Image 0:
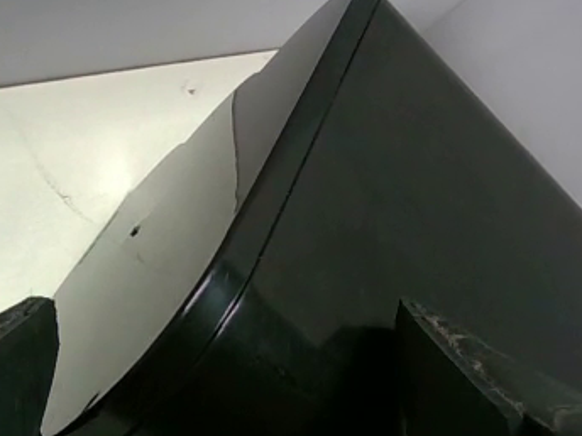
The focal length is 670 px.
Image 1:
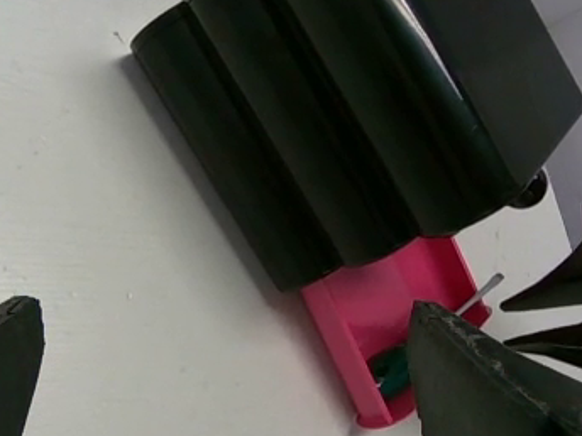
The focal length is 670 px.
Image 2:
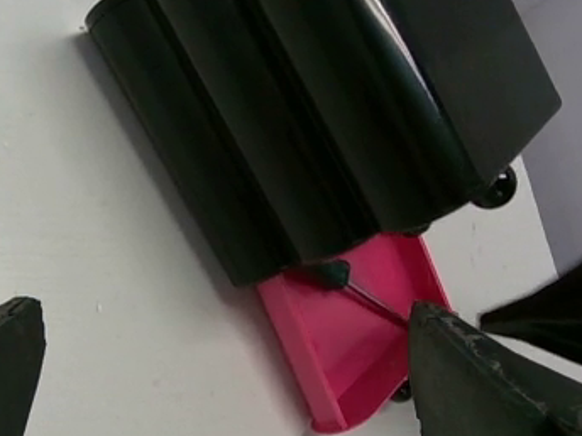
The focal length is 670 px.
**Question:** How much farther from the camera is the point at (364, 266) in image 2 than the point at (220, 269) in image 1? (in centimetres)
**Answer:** 10.4

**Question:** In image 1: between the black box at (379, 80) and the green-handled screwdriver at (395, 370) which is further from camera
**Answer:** green-handled screwdriver

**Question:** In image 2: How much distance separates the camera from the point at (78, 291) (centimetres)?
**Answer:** 35.6

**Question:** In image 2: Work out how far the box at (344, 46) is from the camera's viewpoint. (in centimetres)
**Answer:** 31.2

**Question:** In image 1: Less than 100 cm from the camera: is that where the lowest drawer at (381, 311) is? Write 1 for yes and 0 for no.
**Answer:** 1

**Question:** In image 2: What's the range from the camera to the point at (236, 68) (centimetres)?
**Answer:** 34.8

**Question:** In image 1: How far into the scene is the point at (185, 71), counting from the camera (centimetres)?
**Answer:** 39.8

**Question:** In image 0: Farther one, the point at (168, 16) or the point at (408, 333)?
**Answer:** point at (168, 16)

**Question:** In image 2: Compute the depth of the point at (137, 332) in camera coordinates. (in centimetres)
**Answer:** 37.5

